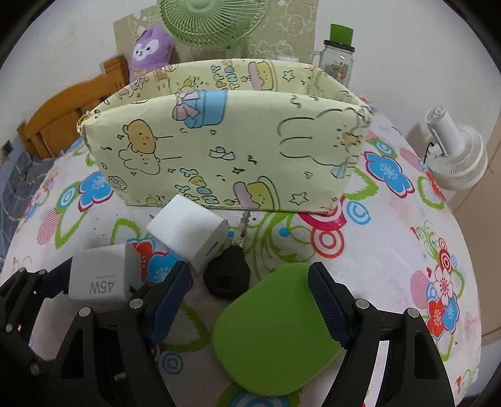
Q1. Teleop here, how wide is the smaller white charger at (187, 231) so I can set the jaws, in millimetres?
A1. The physical width of the smaller white charger at (187, 231) comes out to 52mm.

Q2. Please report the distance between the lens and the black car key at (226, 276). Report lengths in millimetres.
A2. The depth of the black car key at (226, 276) is 123mm.

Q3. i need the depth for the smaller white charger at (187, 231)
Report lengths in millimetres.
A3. From the lens, the smaller white charger at (187, 231) is about 123mm away.

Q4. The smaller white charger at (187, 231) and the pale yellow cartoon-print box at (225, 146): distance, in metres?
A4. The smaller white charger at (187, 231) and the pale yellow cartoon-print box at (225, 146) sit about 0.060m from each other.

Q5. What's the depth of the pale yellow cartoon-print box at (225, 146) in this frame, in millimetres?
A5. Relative to the camera, the pale yellow cartoon-print box at (225, 146) sits at a depth of 105mm.

